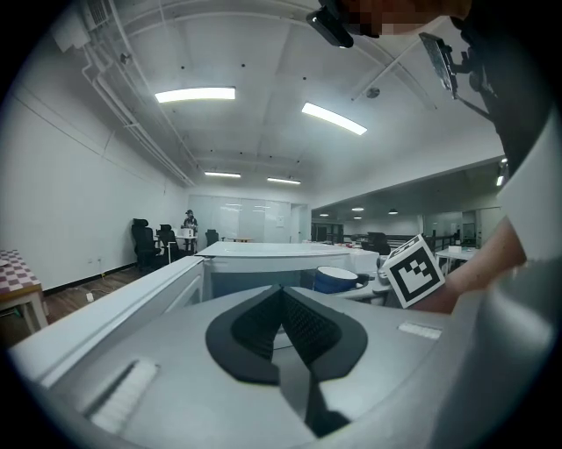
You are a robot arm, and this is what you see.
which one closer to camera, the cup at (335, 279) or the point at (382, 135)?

The cup at (335, 279)

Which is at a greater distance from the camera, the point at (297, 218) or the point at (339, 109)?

The point at (297, 218)

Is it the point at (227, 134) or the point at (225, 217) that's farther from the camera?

The point at (225, 217)

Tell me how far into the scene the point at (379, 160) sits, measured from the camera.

Approx. 2.88m

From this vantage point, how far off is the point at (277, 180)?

Approx. 4.96m

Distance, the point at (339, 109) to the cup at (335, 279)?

Approx. 3.82m

